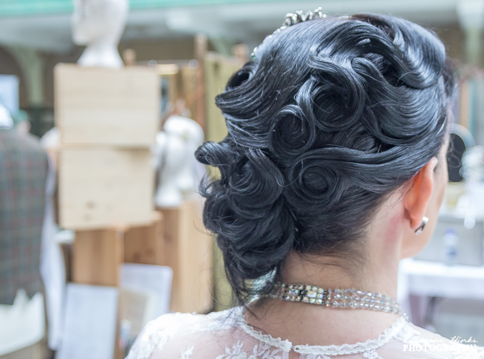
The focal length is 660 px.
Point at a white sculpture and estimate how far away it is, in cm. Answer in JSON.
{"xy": [178, 160], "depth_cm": 196.5}
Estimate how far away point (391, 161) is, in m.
0.907
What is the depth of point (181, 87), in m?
2.205
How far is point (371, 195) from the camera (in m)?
0.919
